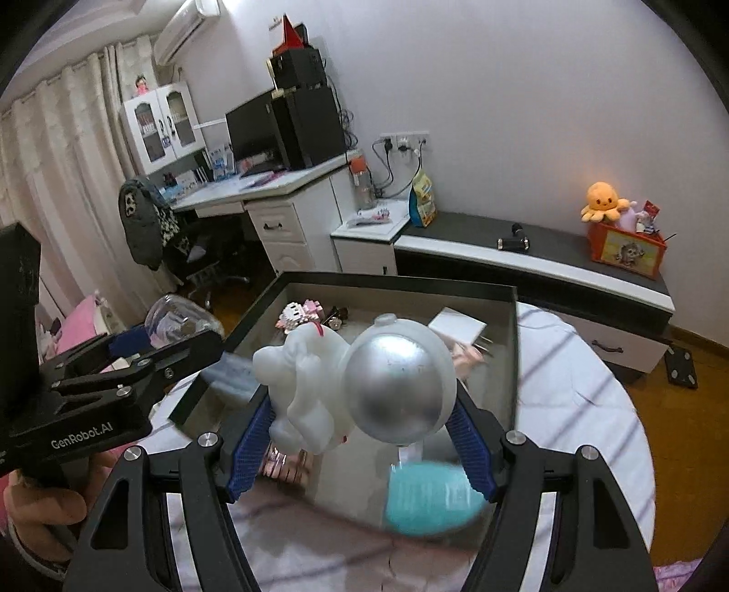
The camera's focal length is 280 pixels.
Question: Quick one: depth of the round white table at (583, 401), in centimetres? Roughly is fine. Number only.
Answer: 19

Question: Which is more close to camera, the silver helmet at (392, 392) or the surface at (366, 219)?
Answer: silver helmet at (392, 392)

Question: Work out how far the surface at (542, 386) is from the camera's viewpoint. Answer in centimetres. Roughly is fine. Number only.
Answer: 21

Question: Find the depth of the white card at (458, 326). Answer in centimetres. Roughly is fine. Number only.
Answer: 26

